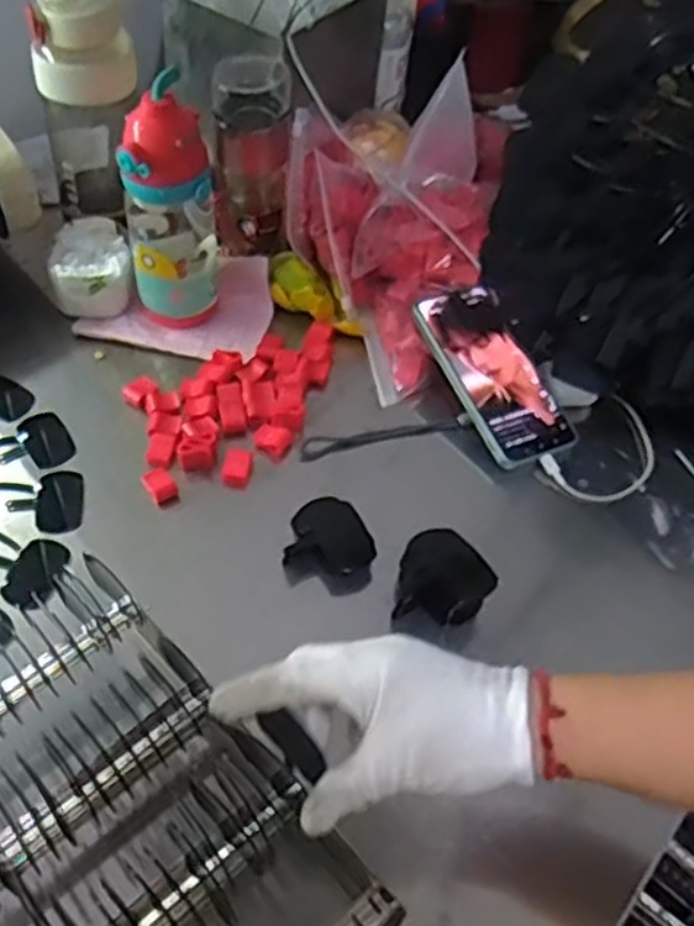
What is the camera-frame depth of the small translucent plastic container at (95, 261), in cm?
80.4
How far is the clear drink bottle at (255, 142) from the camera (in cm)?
75.8
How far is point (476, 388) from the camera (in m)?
0.69
